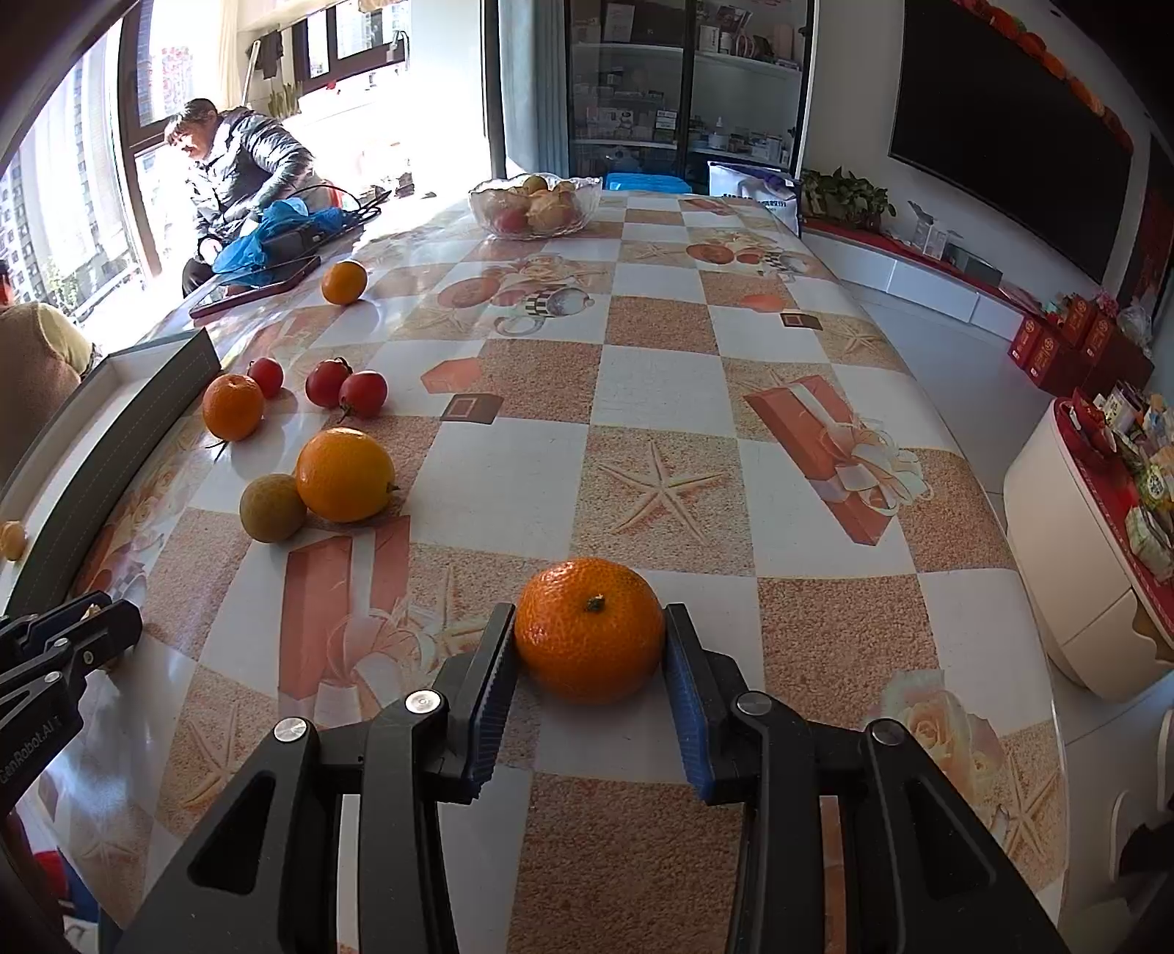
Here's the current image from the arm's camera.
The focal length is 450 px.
width of the mandarin near <589, 630> in cm? Leave out the unit. -> 3
What's the straight distance from the brownish-green round fruit near <274, 508> over to the mandarin near <589, 630> in cm? Leave out the unit. -> 12
Where along the depth axis is the mandarin near <589, 630>, counting from the camera in cm? Leave out the unit. -> 10
Camera-to-large orange near <345, 475> range in cm? Leave out the unit. -> 13
